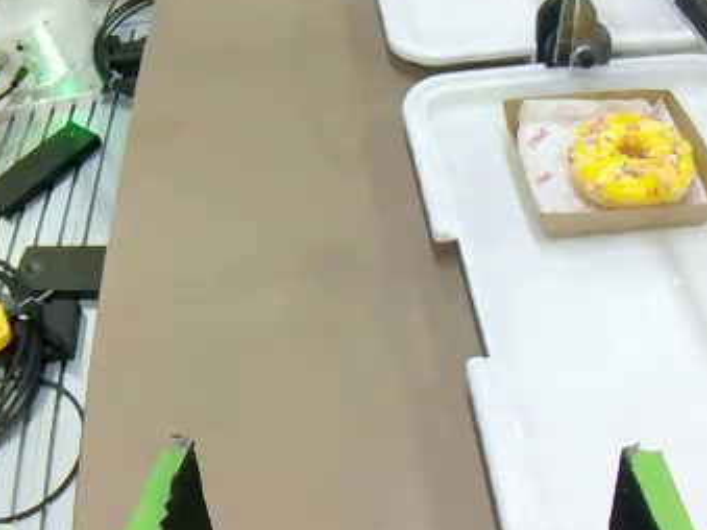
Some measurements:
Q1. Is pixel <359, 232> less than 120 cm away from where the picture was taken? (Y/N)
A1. Y.

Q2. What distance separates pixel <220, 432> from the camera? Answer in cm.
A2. Pixel <220, 432> sits about 44.3 cm away.

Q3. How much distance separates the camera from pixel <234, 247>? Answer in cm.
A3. That's 54.2 cm.

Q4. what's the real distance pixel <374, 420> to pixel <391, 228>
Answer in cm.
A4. Approximately 15.5 cm.

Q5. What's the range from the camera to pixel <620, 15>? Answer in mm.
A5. Close to 689 mm.

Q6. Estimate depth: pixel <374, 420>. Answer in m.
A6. 0.440 m or so.

